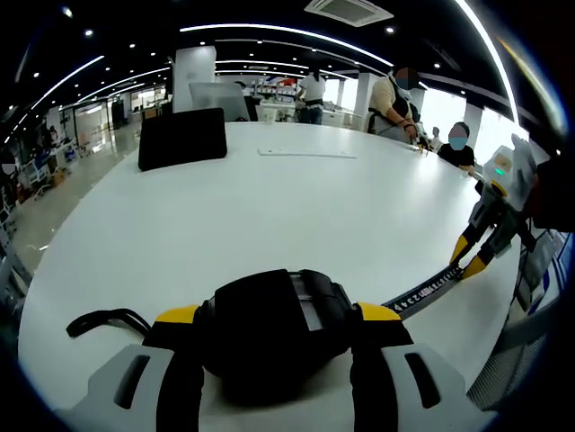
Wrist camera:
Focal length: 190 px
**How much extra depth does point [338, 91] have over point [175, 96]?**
around 1.937 meters

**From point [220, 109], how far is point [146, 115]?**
around 5.312 meters

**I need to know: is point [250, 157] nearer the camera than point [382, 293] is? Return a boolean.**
false

